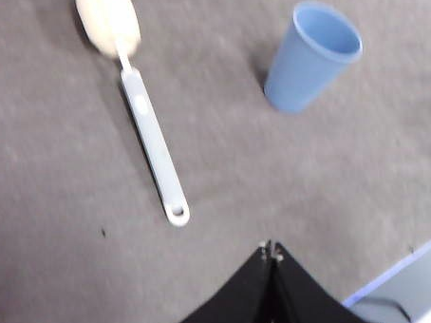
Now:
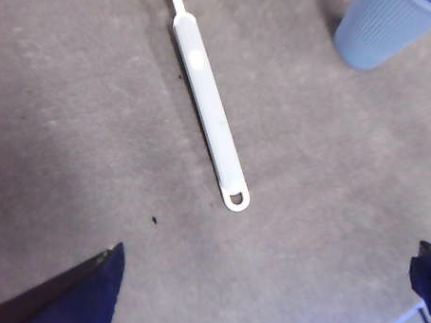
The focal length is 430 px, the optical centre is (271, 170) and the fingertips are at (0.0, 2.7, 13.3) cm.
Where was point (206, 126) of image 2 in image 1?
[150, 157]
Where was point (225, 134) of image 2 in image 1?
[167, 162]
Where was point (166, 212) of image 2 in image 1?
[114, 226]
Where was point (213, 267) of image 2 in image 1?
[157, 270]
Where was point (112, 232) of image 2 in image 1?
[65, 242]
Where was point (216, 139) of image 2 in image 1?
[159, 166]
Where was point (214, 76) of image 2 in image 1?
[157, 118]
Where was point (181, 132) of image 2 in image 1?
[129, 162]
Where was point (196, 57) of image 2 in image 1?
[140, 103]
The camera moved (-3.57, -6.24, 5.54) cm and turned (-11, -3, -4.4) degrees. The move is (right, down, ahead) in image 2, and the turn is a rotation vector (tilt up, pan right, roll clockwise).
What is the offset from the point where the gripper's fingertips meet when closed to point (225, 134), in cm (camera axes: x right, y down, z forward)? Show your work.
Match in image 1: (167, 162)
Lens distortion: small
With the camera's turn undone = (167, 162) rotated by (11, 3, 4.4) degrees = (193, 71)
Parallax in y = 71 − 134 = -63 px
Pixels from centre = 71 − 170 = -99 px
Depth = (focal length × move down − pixels from centre × move ahead) / parallax = (430 × (-6.24) − (-99) × 5.54) / (-63) = (-2683.2 − (-548.46)) / (-63) = -2134.74 / (-63) = 33.9 cm
Right of the camera = (x − centre x) × depth / focal length = (225 − 271) × 33.9 / 430 = -3.6 cm
Down from the camera = (y − centre y) × depth / focal length = (134 − 170) × 33.9 / 430 = -2.8 cm
From the fingertips = (right, down, depth) − fingertips = (-3.6, -2.8, 33.9) − (0.0, 2.7, 13.3) = (-3.6, -5.5, 20.6) cm
Between the fingers? no
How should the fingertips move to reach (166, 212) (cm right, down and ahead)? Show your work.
Match in image 1: (114, 226)
Lens distortion: small
With the camera's turn undone = (114, 226) rotated by (11, 3, 4.4) degrees = (139, 132)
Parallax in y = 132 − 212 = -80 px
Pixels from centre = 132 − 170 = -38 px
Depth = (focal length × move down − pixels from centre × move ahead) / parallax = (430 × (-6.24) − (-38) × 5.54) / (-80) = (-2683.2 − (-210.52)) / (-80) = -2472.68 / (-80) = 30.9 cm
Right of the camera = (x − centre x) × depth / focal length = (166 − 271) × 30.9 / 430 = -7.5 cm
Down from the camera = (y − centre y) × depth / focal length = (212 − 170) × 30.9 / 430 = 3.0 cm
From the fingertips = (right, down, depth) − fingertips = (-7.5, 3.0, 30.9) − (0.0, 2.7, 13.3) = (-7.5, 0.3, 17.6) cm
Between the fingers? no
